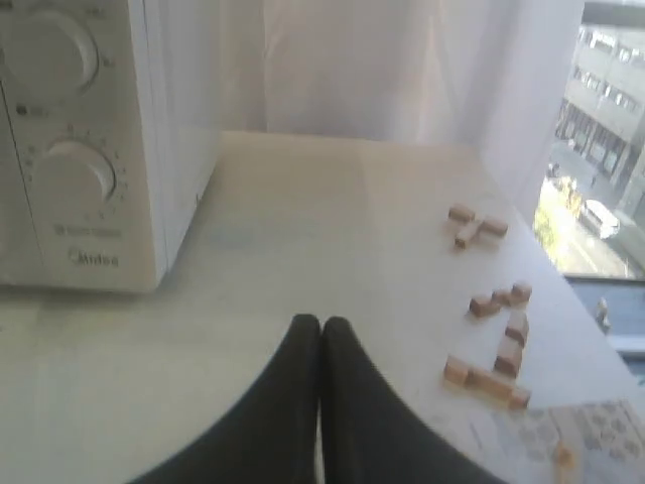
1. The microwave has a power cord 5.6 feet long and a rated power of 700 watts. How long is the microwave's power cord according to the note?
The microwave's power cord is 5.6 feet long.
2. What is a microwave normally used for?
A microwave is normally used for heating or cooking food.
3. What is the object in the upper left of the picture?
It is a white microwave with round dials on its front.
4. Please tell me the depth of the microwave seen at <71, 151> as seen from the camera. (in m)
approximately 0.318 metres
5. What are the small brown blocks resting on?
The small brown blocks are resting on the pale tabletop.
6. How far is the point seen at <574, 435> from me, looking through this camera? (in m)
approximately 0.317 metres
